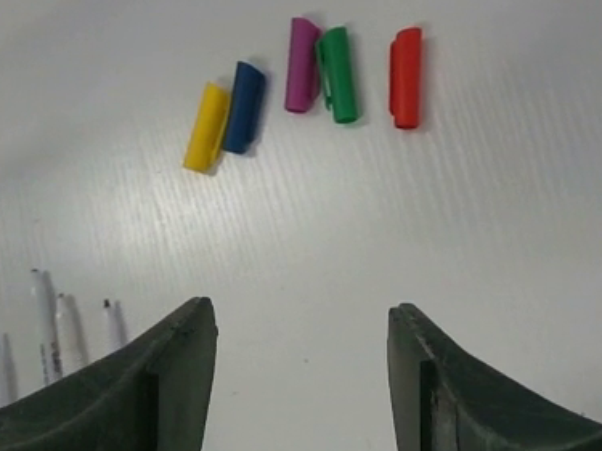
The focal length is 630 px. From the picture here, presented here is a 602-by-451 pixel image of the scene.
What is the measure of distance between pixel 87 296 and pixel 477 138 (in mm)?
203

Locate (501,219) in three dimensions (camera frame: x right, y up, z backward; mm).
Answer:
(82, 3, -255)

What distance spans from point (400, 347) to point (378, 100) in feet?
0.571

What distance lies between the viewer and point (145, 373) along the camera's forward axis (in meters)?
0.099

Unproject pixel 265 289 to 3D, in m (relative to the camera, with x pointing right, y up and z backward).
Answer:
(-0.016, -0.029, -0.288)

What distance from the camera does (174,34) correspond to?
316 mm

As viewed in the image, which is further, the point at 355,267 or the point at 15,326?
the point at 15,326

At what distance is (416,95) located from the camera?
0.266 meters

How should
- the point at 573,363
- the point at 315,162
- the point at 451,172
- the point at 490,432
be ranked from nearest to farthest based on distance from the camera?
the point at 490,432 → the point at 573,363 → the point at 451,172 → the point at 315,162

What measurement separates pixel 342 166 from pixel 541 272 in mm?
95

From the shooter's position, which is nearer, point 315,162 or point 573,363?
point 573,363

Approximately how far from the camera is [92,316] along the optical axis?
0.318 m

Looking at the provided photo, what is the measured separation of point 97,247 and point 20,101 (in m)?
0.095

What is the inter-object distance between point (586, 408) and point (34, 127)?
0.982ft

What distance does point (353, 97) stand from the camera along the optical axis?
277 mm

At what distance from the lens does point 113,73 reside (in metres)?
0.327

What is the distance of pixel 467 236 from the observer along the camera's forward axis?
259mm

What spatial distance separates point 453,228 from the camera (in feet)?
0.858

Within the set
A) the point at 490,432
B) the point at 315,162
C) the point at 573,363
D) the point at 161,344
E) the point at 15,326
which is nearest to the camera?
the point at 490,432

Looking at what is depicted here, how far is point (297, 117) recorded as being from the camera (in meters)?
0.290

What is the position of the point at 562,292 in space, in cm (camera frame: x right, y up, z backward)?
(10.4, -2.7, -24.5)

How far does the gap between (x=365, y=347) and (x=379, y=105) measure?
106mm

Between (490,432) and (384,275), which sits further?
(384,275)
